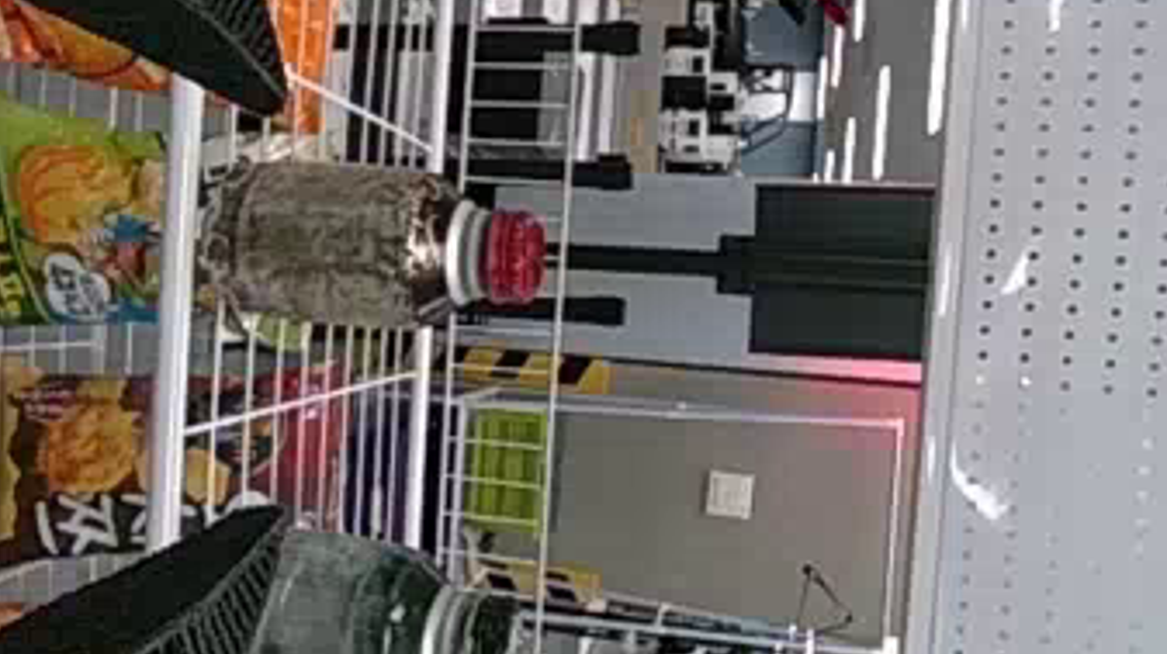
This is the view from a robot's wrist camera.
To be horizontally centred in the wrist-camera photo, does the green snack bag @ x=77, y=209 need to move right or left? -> right
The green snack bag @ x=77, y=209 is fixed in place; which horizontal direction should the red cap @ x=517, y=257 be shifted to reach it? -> left
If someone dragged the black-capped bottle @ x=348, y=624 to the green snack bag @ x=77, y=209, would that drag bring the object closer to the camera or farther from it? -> farther
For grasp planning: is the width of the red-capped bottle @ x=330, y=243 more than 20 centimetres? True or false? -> False.
